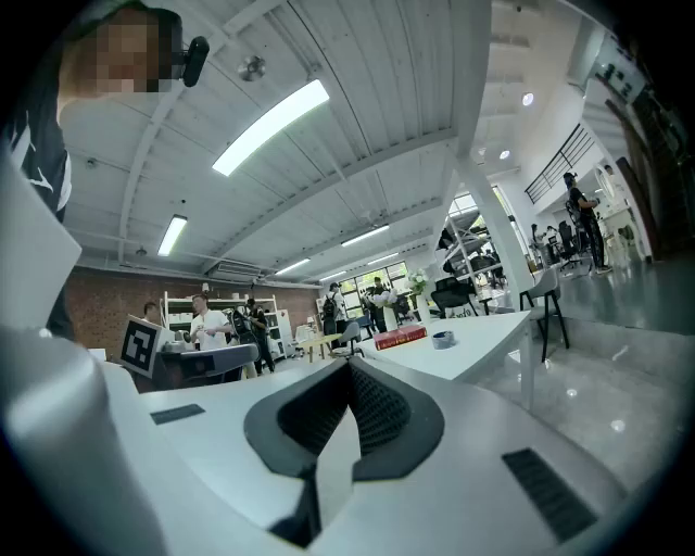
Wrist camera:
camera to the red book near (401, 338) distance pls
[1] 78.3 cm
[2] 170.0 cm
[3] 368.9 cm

1

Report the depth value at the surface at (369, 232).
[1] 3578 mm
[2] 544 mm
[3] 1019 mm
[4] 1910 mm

1

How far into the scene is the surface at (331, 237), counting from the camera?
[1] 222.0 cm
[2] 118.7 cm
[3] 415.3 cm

3

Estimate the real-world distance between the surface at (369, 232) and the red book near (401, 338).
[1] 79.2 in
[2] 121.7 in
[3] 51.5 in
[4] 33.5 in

2

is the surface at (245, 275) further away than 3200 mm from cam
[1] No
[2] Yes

2

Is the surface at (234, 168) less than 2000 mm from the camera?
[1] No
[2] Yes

2

